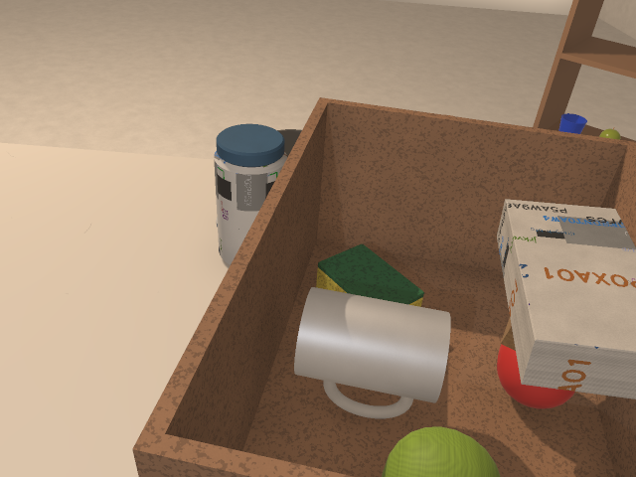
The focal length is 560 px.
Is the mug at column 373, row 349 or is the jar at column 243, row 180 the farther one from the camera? the jar
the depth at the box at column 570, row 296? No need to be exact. Close to 35 centimetres.
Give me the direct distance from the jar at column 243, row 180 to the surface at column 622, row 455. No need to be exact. Approximately 38 centimetres.
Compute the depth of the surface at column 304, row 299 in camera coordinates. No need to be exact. About 56 centimetres.
